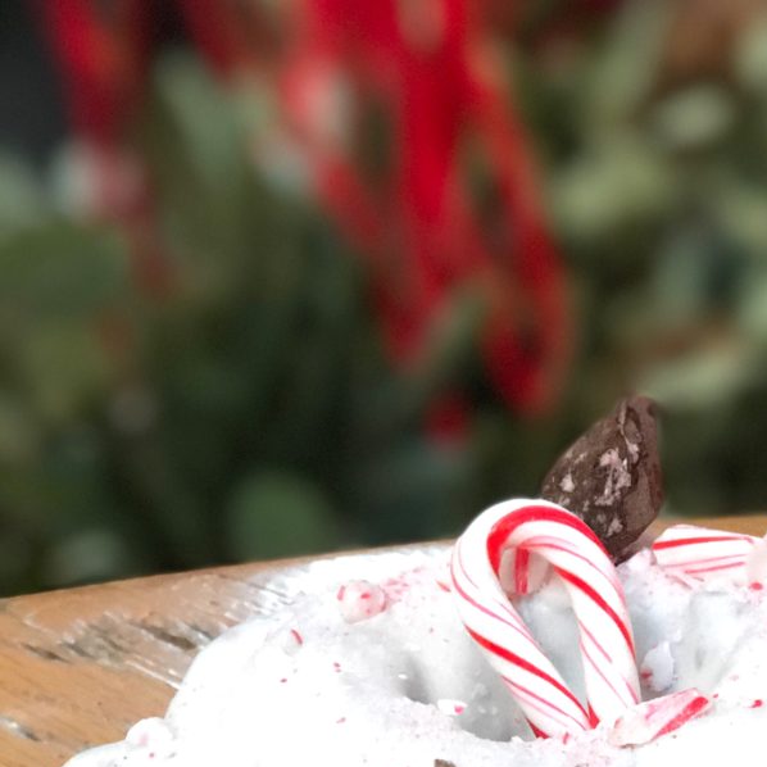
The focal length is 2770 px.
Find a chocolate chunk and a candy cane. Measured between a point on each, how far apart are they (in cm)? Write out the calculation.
Chocolate chunk: pixel (612, 476), depth ≈ 27.4 cm
Candy cane: pixel (505, 631), depth ≈ 26.3 cm
Gap in the image plane ≈ 1.8 cm
Depth gap = 27.4 - 26.3 = 1.1 cm
Total distance = √(gap in the image plane² + depth gap²) = √(1.8² + 1.1²) = 2.1 cm
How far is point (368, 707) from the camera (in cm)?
25.2
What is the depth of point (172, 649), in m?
0.335
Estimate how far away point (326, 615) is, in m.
0.267
